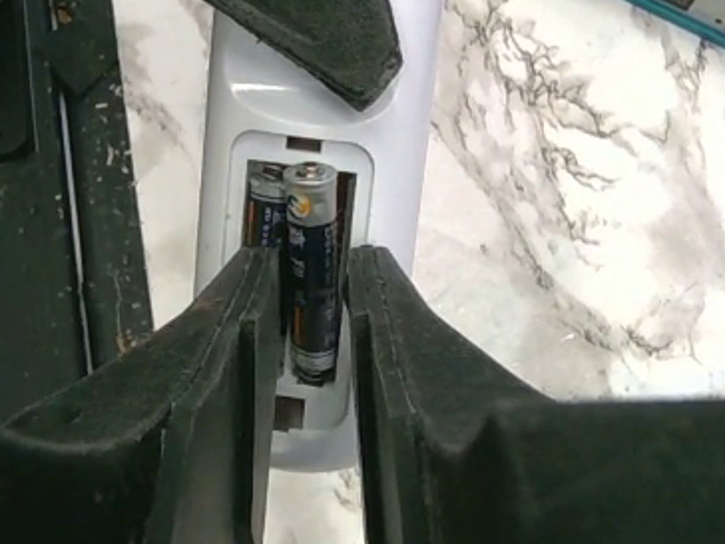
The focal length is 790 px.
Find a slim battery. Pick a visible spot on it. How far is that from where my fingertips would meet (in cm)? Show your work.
Where the fingertips would meet: pixel (315, 265), depth ~ 14.9 cm
Slim battery: pixel (309, 182), depth ~ 14.2 cm
Ahead = object depth - fingertip depth = 14.2 - 14.9 = -0.7 cm
Right of the fingertips ~ -0.1 cm
Down from the fingertips ~ -1.6 cm
Straight-line distance = sqrt(ahead**2 + right**2 + down**2) = sqrt((-0.7)**2 + (-0.1)**2 + (-1.6)**2) = 1.7 cm
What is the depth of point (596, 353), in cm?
33.3
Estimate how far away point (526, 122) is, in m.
0.379
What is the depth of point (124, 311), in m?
0.343
